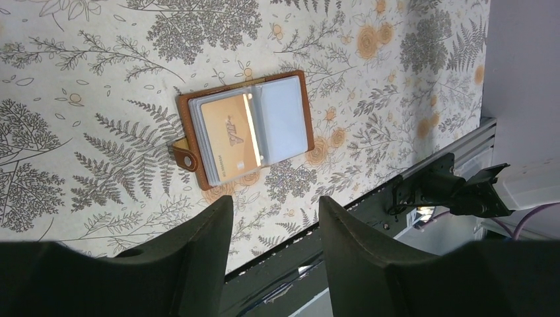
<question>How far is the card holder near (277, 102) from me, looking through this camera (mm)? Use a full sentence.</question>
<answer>The camera is separated from the card holder near (277, 102) by 329 mm.</answer>
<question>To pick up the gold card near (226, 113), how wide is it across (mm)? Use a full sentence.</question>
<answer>The real width of the gold card near (226, 113) is roughly 51 mm.</answer>
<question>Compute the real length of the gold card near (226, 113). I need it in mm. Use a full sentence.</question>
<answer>The physical length of the gold card near (226, 113) comes to roughly 84 mm.</answer>
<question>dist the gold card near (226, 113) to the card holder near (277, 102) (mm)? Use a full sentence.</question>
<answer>From the gold card near (226, 113) to the card holder near (277, 102) it is 64 mm.</answer>
